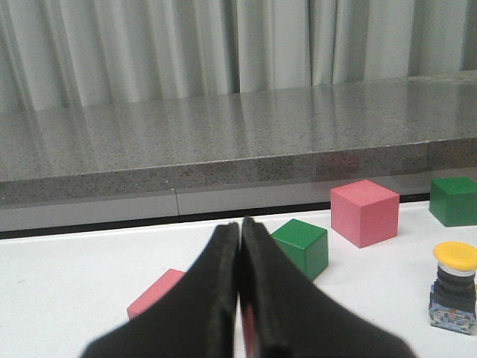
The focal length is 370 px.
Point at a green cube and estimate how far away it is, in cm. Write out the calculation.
Pixel: (302, 240)
Edges: (287, 223), (327, 264)
Apparent size = √((327 − 287)² + (264 − 223)²) = 57 px
Physical size ≈ 6.4 cm
Distance from the camera = focal length × physical size ÷ apparent size = 370 × 6.4 ÷ 57 = 41.5 cm
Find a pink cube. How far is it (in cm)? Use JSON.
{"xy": [365, 208], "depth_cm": 44.5}
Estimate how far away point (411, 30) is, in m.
1.052
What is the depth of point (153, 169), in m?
0.530
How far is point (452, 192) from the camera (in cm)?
47.7
